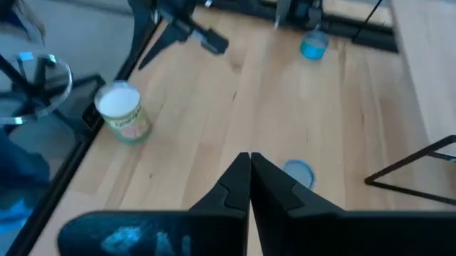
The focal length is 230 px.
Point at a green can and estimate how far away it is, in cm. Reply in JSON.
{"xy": [117, 97], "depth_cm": 36.4}
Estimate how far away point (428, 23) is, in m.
0.449
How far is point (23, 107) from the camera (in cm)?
119.4
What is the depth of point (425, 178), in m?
0.445
